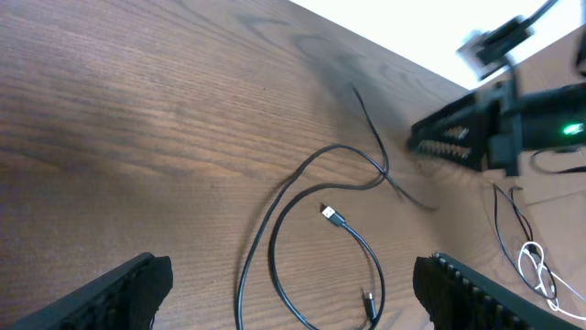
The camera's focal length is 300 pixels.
Along the viewing direction, how far away is the point at x=280, y=61?
45.0 centimeters
How far do you reckon the point at x=274, y=138 is from the point at x=62, y=25?
23.8 centimeters
The point at x=328, y=235 or the point at x=62, y=25: which one is nearer the camera?
the point at x=62, y=25
